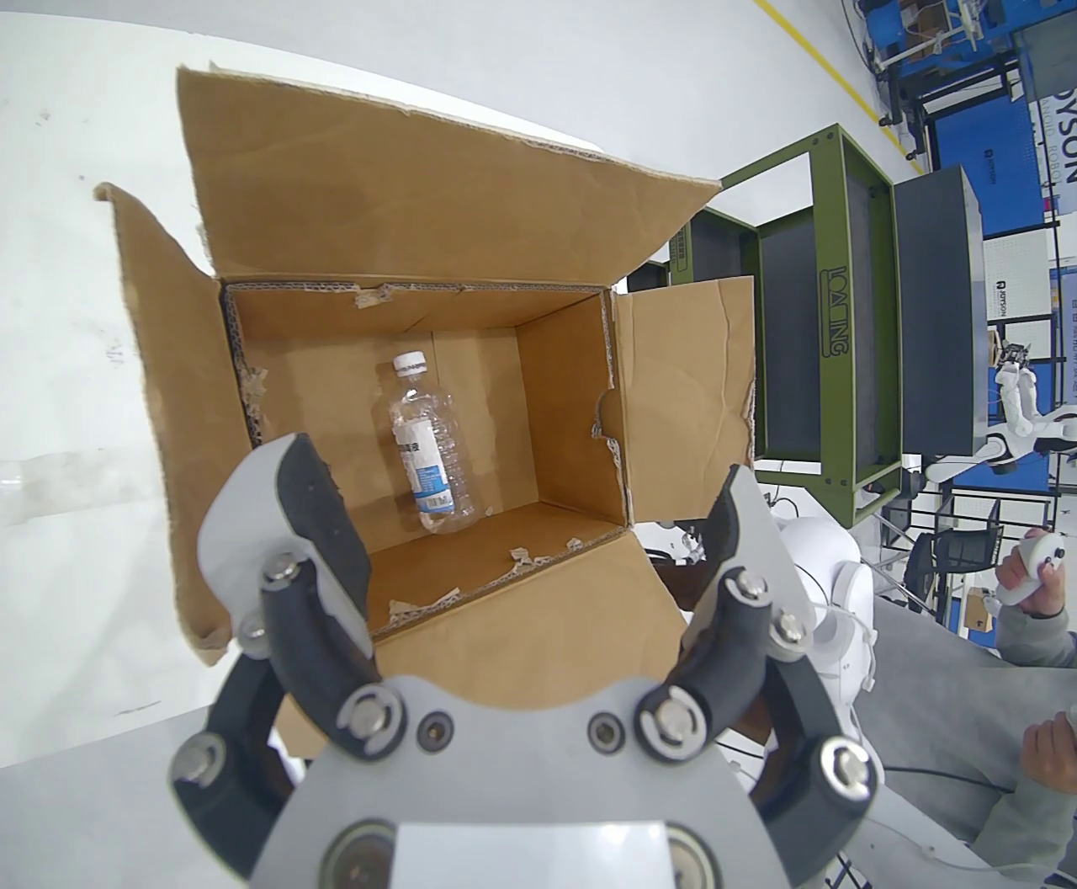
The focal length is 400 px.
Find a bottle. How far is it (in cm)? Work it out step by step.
Pixel: (424, 417)
Opposite edges: (404, 354), (455, 530)
Size in pixels = sqrt((455 - 404)^2 + (530 - 354)^2) = 183 px
True size: about 18.2 cm
Distance = focal length * true size / size in pixels = 400 * 18.2 / 183 = 39.8 cm
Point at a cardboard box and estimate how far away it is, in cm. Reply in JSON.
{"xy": [368, 230], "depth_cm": 21.2}
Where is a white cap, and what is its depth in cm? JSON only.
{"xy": [413, 362], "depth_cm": 38.6}
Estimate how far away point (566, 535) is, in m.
0.395
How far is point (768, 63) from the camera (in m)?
1.991
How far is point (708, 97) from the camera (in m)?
1.701
